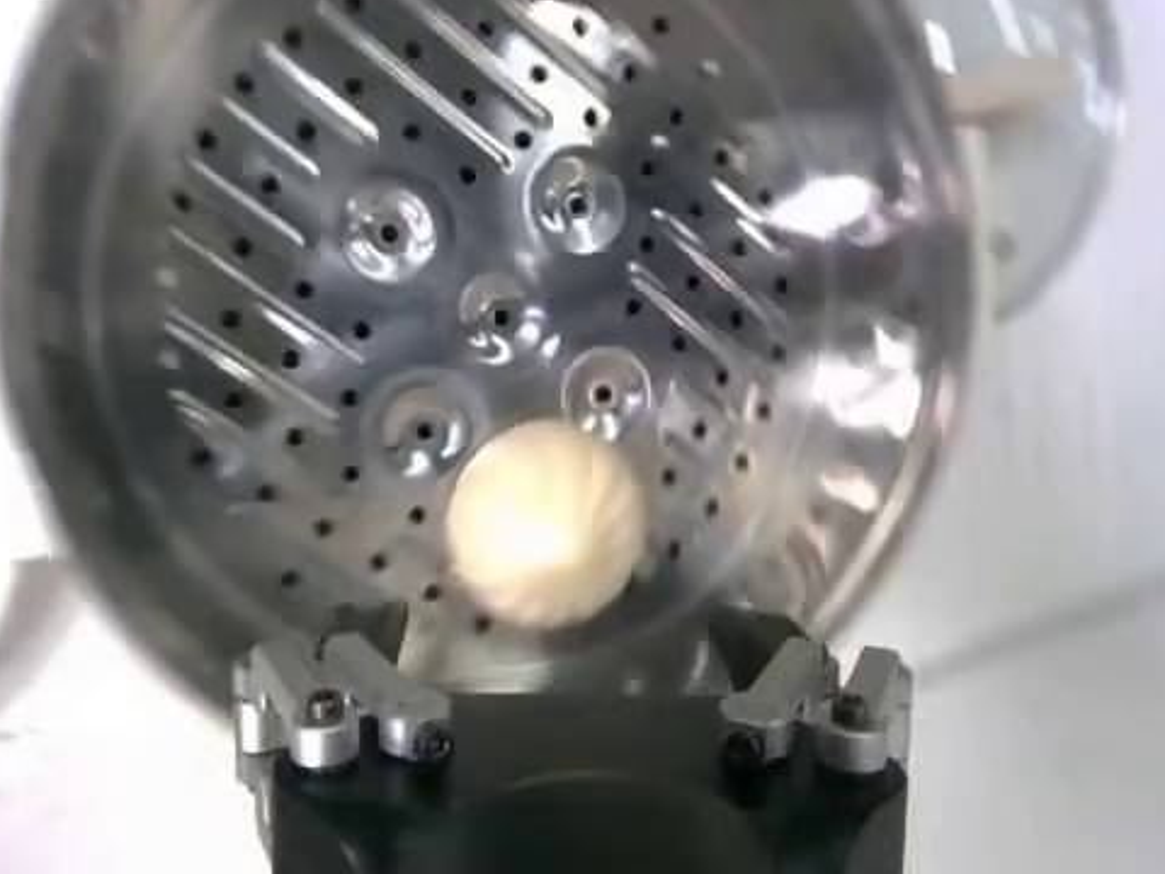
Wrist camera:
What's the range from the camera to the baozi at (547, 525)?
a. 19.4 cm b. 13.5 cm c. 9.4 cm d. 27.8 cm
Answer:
d
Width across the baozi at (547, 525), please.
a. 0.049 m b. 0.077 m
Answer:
b
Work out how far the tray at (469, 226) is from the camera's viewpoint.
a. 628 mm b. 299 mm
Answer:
b
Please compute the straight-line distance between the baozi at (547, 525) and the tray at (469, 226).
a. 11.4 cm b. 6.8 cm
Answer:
a
